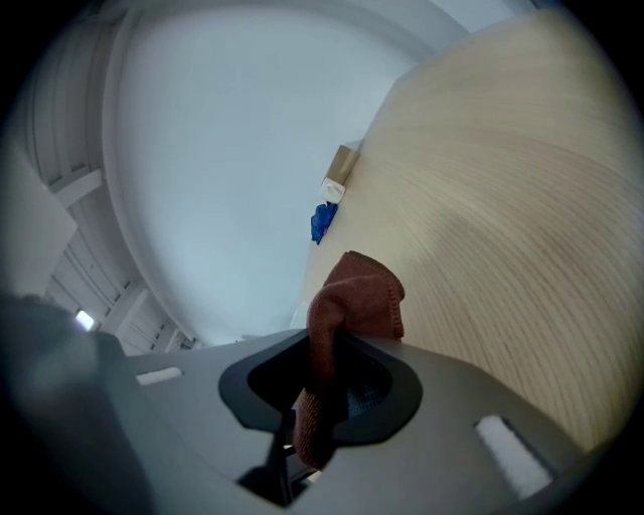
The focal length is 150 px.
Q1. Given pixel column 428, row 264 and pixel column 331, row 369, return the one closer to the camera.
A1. pixel column 331, row 369

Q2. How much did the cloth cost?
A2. Can't tell from the photo

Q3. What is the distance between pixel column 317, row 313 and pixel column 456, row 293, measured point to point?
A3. 11.2 cm

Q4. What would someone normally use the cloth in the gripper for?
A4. Wiping or cleaning surfaces

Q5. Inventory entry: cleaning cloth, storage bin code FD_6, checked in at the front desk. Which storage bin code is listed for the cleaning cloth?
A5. The listed storage bin code is FD_6.

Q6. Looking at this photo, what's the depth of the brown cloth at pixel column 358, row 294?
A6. 9.4 cm

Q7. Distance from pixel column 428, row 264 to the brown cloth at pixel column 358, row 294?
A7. 9.5 cm

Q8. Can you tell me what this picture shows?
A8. A fisheye view from a gripper holding a reddish-brown cloth beside a pale wood-grained surface, with a few small items near its far edge and a white wall beyond.

